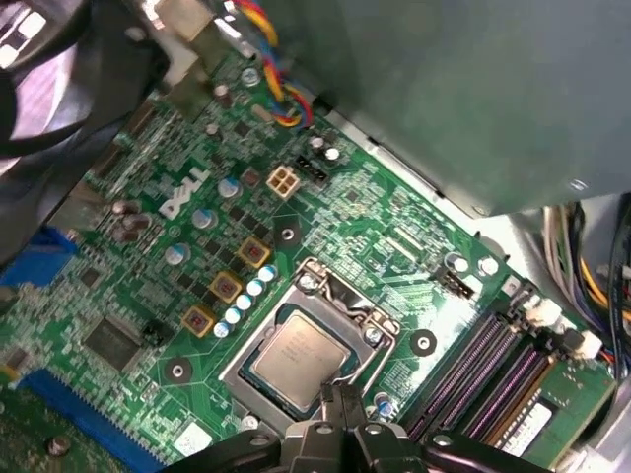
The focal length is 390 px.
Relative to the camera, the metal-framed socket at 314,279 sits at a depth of 16.8 centimeters.
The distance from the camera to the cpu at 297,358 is 16.1 centimeters.
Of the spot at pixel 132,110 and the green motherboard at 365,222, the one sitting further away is the green motherboard at 365,222.
